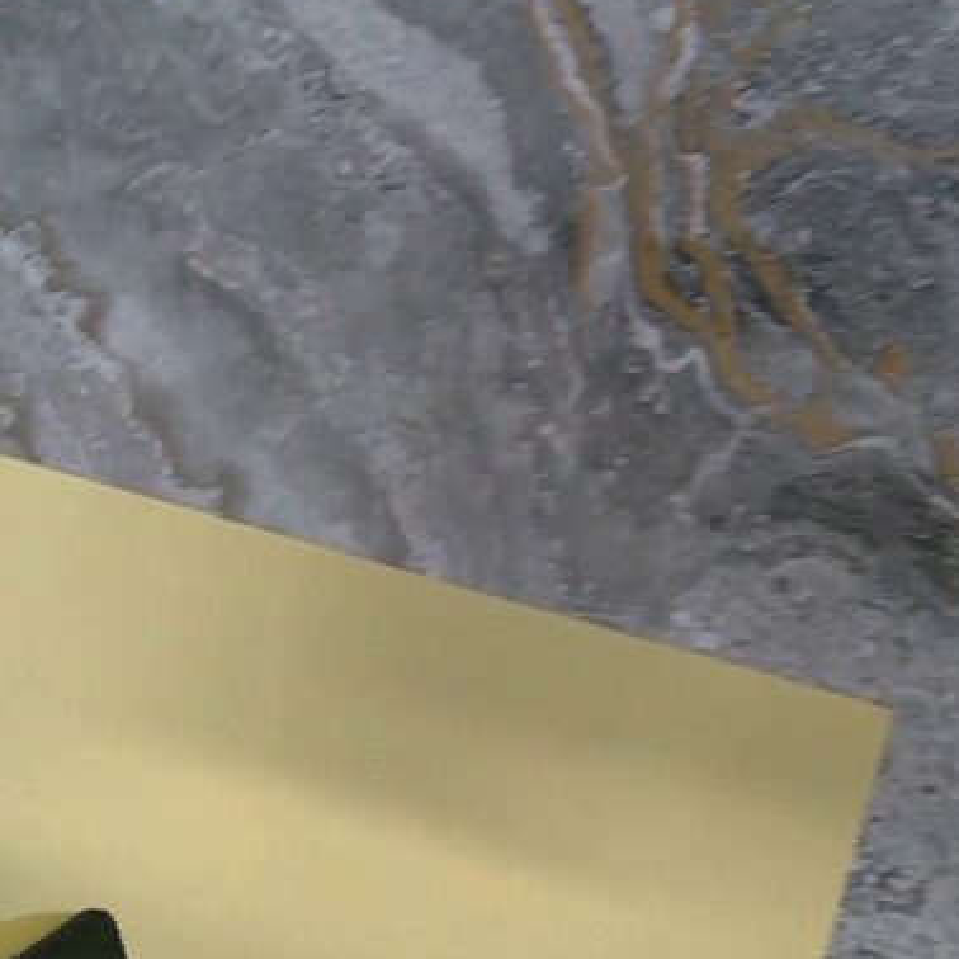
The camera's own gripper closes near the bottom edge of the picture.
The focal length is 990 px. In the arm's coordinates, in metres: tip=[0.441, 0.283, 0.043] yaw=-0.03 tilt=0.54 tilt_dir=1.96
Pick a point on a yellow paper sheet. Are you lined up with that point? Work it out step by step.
Yellow paper sheet: at (468, 874)
Spot straight below the gripper: (651, 881)
Error right in the image ~ -0.024 m
Error up in the image ~ -0.001 m
Image right, in the arm's axes = (cos(yaw), sin(yaw)) = (cos(-0.03), sin(-0.03)) = (1.000, -0.030)
Image up, in the arm's axes = (-sin(yaw), cos(yaw)) = (0.030, 1.000)
Move = error right * image right + error up * image up = -0.024 * (1.000, -0.030) + (-0.001) * (0.030, 1.000) = (-0.024, 0.000) m
Target = tip + move = (0.441, 0.283) + (-0.024, 0.000) = (0.417, 0.283) m
Length of the move = sqrt((-0.024)**2 + 0.000**2) = 0.024 m
Lined up (within 0.02 m)? 0.024 >= 0.02, so no
